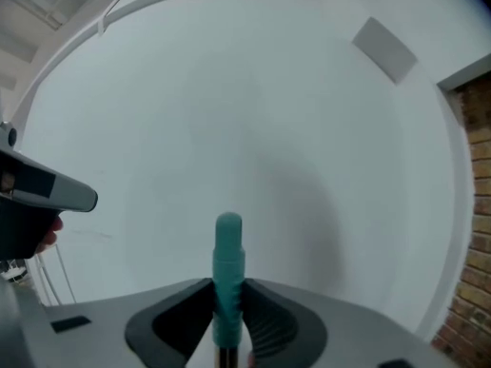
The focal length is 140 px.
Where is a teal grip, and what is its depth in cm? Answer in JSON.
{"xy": [229, 256], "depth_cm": 10.1}
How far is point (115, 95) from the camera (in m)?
0.337
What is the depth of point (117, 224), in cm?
36.3
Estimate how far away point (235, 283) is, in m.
0.098
